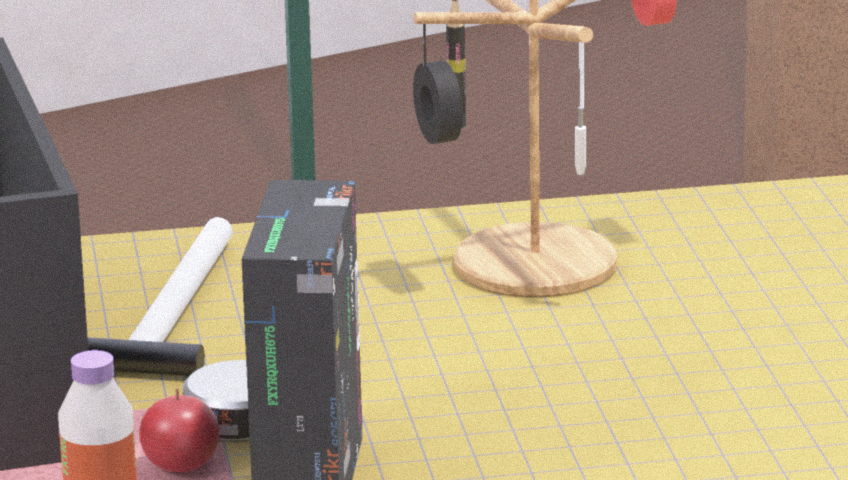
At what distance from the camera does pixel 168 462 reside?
2.342 metres

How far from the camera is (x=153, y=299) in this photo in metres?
2.672

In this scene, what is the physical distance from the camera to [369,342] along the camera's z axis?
2581 millimetres

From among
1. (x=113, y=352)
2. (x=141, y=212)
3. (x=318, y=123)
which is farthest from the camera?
(x=318, y=123)

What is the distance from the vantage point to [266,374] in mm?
2231

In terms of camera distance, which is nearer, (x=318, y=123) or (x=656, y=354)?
(x=656, y=354)

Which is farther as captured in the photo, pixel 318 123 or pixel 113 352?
pixel 318 123

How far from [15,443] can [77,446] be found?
0.152 meters

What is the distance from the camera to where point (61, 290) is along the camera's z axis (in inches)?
91.81

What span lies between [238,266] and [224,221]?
5.5cm

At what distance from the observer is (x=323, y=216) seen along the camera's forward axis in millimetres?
2267

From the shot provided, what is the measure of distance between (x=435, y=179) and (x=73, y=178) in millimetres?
600

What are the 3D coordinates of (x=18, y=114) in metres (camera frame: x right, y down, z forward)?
(-0.329, -0.102, 2.507)

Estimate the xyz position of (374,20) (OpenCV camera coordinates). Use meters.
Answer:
(-0.091, -0.404, 5.693)

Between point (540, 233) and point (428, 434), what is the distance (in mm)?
386

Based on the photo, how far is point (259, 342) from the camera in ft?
7.289

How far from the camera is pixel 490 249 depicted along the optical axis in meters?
2.724
